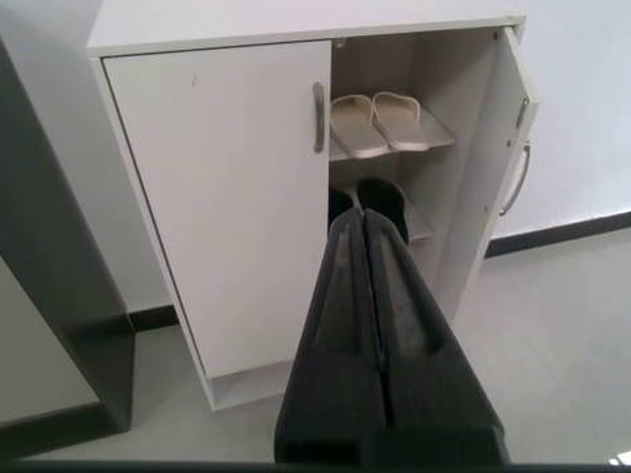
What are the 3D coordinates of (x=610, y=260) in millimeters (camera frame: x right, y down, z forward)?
(918, 76, 1290)

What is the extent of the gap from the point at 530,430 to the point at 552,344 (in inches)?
10.08

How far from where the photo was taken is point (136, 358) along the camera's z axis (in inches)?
41.37

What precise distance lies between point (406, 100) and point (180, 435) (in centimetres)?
82.5

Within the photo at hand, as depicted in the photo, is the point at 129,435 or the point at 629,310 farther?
the point at 629,310

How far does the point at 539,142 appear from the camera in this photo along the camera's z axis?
1.092 m

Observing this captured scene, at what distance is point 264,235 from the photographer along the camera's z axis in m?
0.661

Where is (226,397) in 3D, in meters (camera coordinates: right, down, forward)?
(-0.202, 0.368, 0.973)

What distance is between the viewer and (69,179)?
2.691 feet

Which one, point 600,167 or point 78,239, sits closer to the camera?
point 78,239

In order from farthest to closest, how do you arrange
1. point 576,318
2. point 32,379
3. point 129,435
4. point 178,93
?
point 576,318 → point 129,435 → point 32,379 → point 178,93

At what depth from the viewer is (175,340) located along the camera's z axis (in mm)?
1087

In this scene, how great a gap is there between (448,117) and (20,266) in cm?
69.8

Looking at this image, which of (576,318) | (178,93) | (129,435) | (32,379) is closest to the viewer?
(178,93)

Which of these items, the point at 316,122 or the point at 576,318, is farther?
the point at 576,318

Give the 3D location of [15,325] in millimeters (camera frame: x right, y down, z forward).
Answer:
(-452, 134, 648)

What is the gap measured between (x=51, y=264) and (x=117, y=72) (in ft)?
1.272

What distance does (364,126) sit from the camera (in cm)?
71.3

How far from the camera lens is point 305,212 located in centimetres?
65.3

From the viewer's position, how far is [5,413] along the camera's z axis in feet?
2.524

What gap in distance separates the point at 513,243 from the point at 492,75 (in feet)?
2.714

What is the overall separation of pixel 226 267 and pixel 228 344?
205 millimetres

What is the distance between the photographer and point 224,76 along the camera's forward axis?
0.494m
